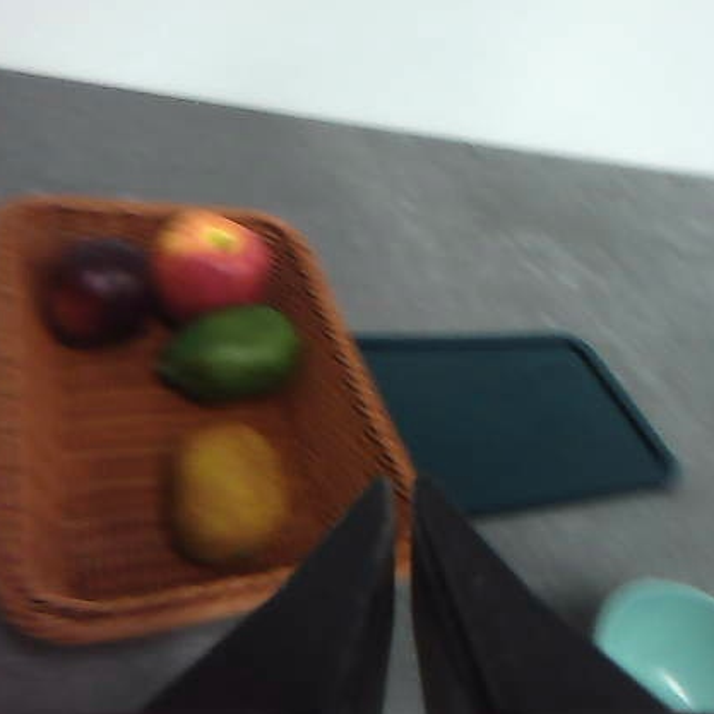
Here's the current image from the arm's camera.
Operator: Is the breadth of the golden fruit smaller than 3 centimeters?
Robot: No.
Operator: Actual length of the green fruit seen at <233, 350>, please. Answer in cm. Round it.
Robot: About 8 centimeters.
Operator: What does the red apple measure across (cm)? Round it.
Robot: About 7 centimeters.
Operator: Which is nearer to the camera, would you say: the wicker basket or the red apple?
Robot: The wicker basket.
